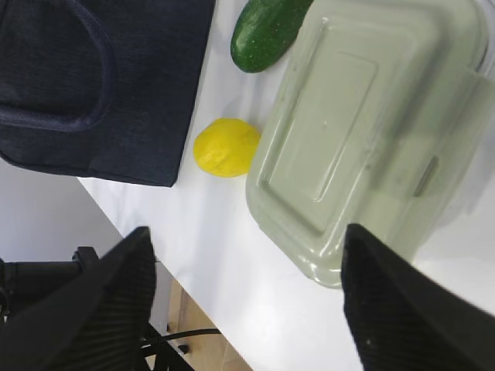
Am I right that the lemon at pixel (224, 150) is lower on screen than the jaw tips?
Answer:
no
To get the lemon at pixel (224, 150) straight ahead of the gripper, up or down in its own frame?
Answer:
down
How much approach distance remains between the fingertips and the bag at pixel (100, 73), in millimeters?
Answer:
251 millimeters
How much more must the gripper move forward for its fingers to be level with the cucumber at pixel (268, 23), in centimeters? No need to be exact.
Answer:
19 centimeters
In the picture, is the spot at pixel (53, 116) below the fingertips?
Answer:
no
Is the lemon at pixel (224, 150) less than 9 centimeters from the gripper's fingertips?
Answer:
no
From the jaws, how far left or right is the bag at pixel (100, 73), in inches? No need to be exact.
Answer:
5 inches left
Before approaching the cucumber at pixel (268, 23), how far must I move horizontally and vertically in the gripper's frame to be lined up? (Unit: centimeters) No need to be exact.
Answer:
2 centimeters right and 6 centimeters up
